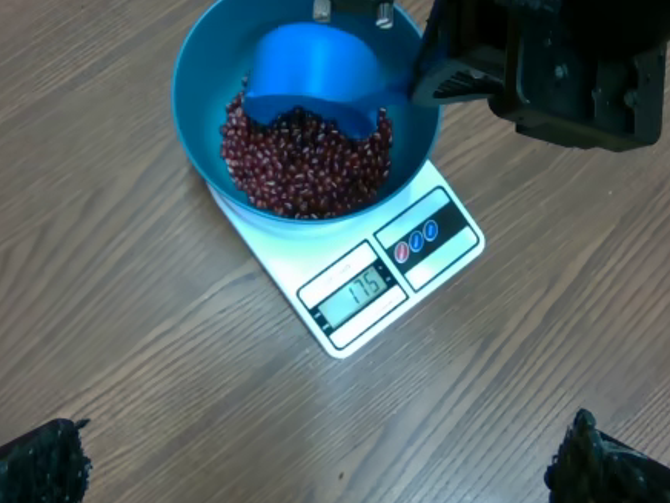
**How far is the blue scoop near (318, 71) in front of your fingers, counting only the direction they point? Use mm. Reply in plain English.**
Depth-wise, along the approach, the blue scoop near (318, 71) lies in front of the fingers by 231 mm.

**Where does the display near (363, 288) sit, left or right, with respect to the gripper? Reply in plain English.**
Relative to the end effector, the display near (363, 288) falls on the right.

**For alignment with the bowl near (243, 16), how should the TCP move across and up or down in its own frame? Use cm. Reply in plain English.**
The alignment correction needed for the bowl near (243, 16) in the tool frame is 5.7 cm to the left and 8.0 cm up.

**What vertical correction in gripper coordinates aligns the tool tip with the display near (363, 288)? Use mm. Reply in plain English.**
The up/down move of the end effector in its own frame that lines it up with the display near (363, 288) is 104 mm down.

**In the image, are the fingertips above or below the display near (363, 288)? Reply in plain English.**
The fingertips appear below the display near (363, 288) in the image.

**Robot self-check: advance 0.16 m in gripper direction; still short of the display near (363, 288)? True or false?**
true

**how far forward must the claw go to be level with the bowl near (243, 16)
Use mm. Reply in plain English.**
The approach-axis offset between the TCP and the bowl near (243, 16) is 299 mm.

